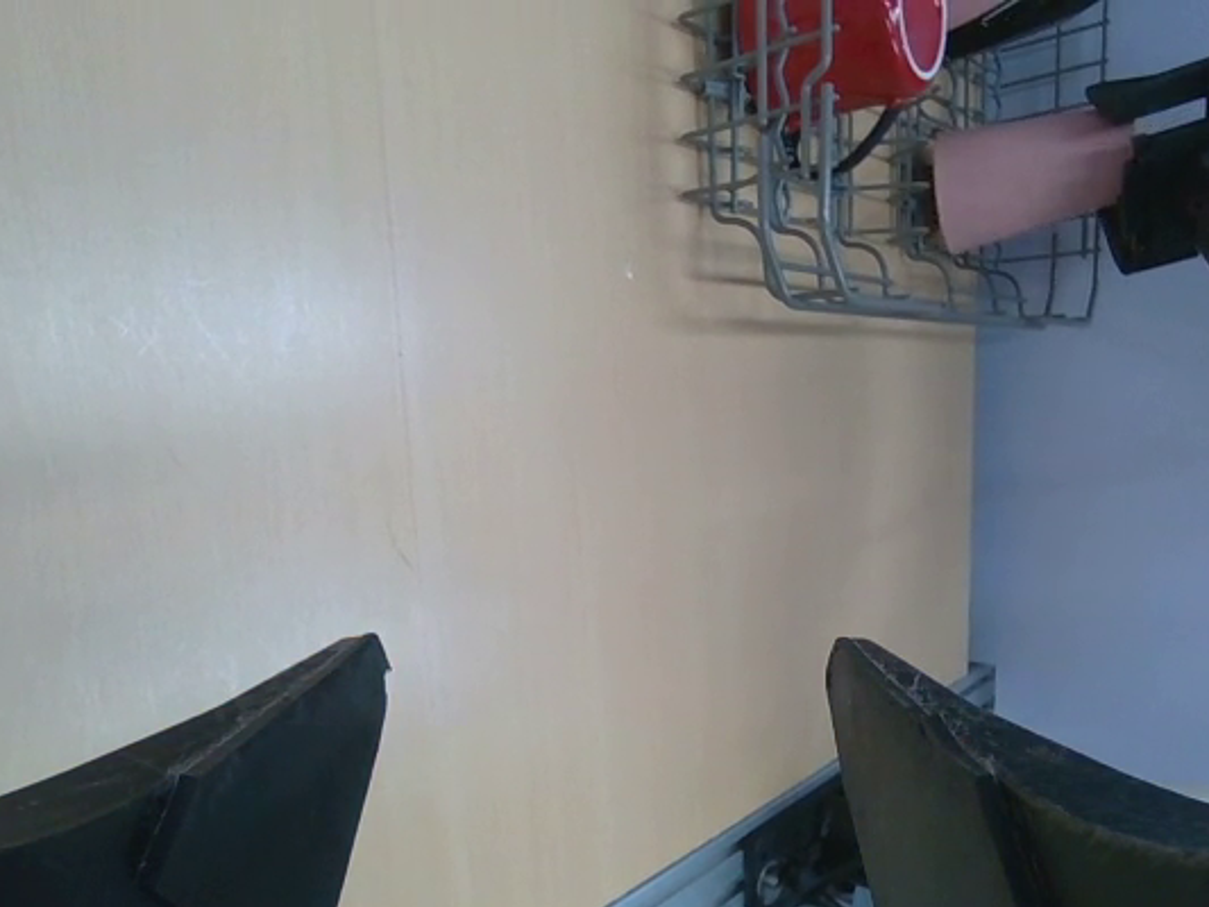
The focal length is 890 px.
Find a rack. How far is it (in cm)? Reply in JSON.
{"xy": [1030, 284], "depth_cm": 76.6}
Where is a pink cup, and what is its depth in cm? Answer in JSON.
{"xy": [1015, 180], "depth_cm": 58.7}
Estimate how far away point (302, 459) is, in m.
0.329
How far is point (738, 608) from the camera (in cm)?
55.0
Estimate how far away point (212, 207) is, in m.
0.295
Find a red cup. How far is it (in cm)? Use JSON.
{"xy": [890, 44], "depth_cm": 43.9}
